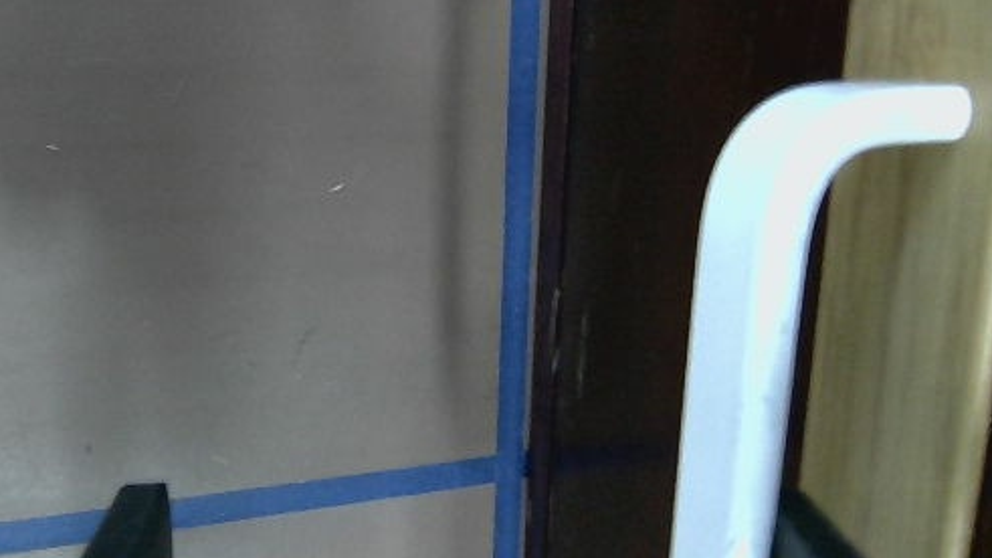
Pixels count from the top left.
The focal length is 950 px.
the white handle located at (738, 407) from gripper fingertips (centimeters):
5
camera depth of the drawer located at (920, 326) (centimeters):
15
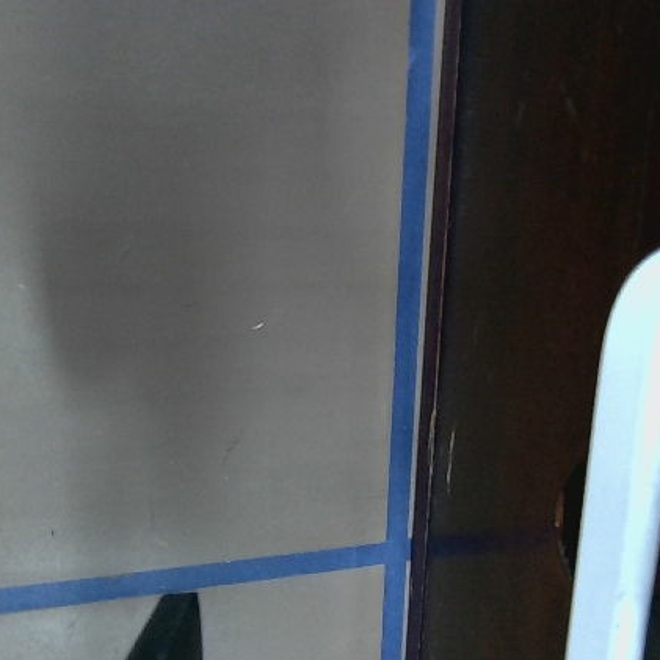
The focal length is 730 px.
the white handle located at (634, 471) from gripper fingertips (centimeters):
5
